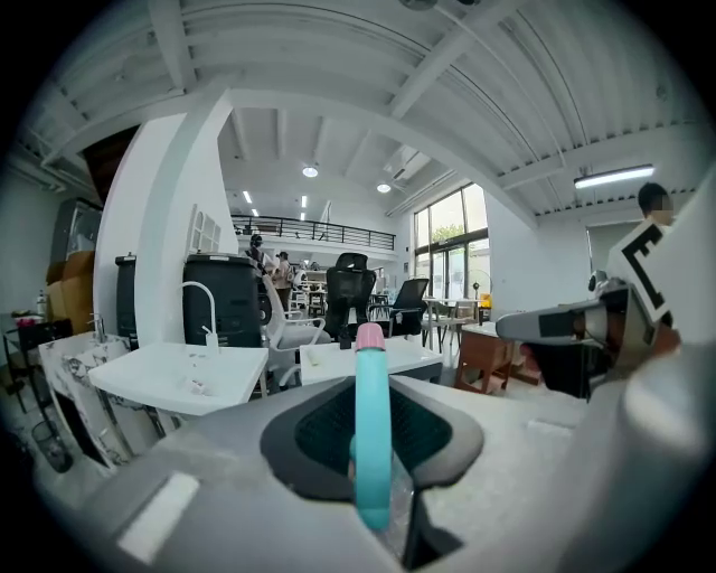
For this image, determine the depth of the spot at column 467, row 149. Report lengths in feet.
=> 4.6 ft
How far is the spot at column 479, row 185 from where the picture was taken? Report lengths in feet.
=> 5.7 ft
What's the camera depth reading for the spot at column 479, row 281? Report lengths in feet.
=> 13.1 ft
